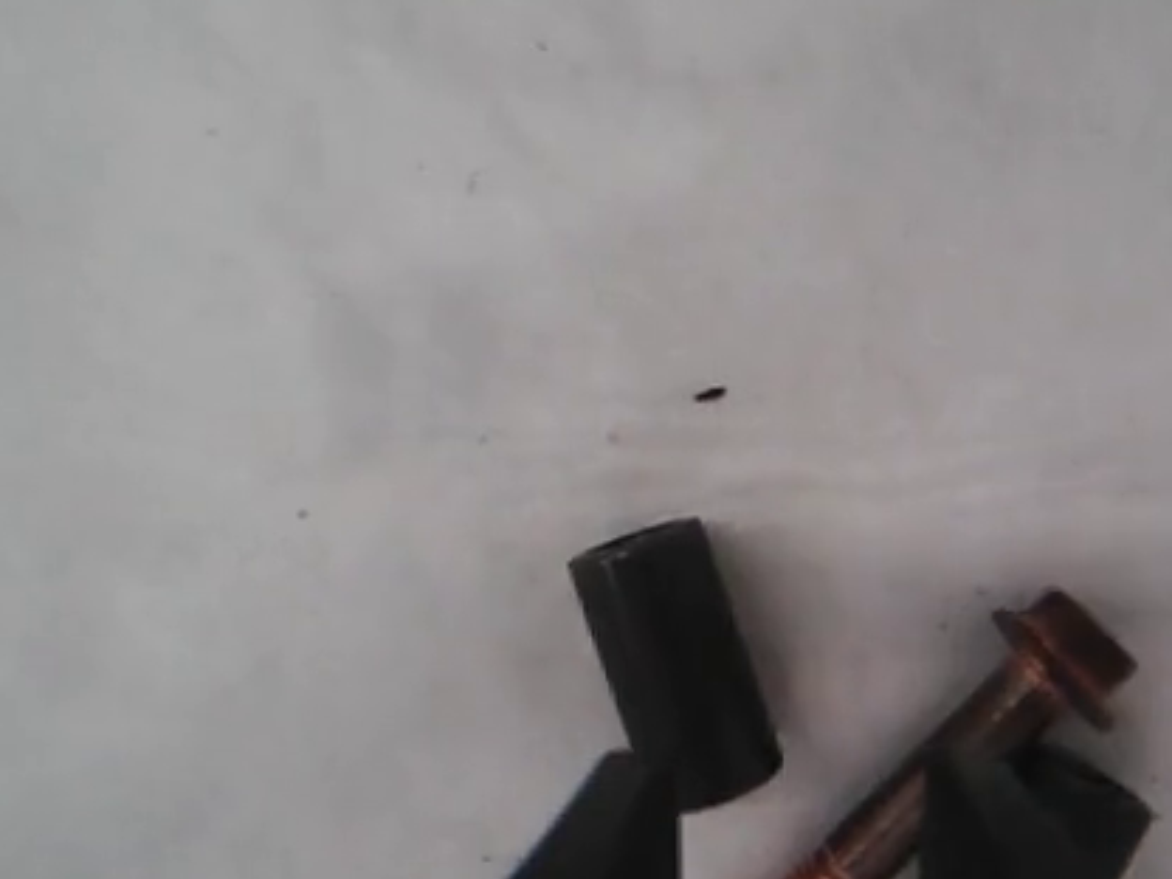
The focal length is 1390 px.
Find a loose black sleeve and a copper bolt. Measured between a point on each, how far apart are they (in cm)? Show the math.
Loose black sleeve: pixel (674, 657), depth ≈ 16.0 cm
Copper bolt: pixel (897, 815), depth ≈ 17.1 cm
Gap across the image ≈ 3.4 cm
Depth gap = 17.1 - 16.0 = 1.1 cm
Straight-line distance = √(gap across the image² + depth gap²) = √(3.4² + 1.1²) = 3.6 cm
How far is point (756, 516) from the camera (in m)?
0.179
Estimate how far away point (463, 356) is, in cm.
17.6
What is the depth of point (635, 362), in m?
0.178
